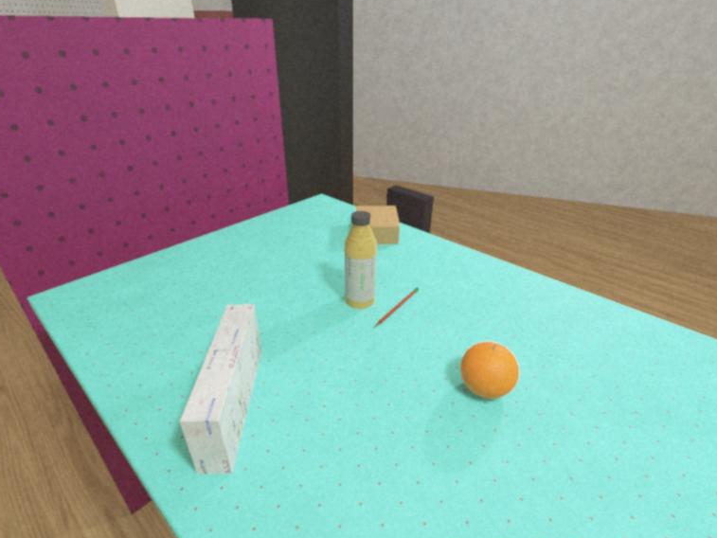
- Check whether the distance from the camera to the box seen at (223, 392) is below 30 inches.
- Yes
- Check whether the distance from the camera to the pen seen at (397, 307) is below 20 inches.
- No
- Check whether the distance from the camera to the bottle seen at (360, 262) is below 14 inches.
- No
- Check whether the distance from the camera to the surface at (510, 517) is below 30 inches.
- Yes
- Check whether the distance from the camera to the surface at (385, 238) is below 40 inches.
- Yes
- Check whether the distance from the camera to the surface at (250, 383) is below 10 inches.
- No
- What depth does the camera see the surface at (183, 85) at? (Unit: inches)
- 36.5 inches
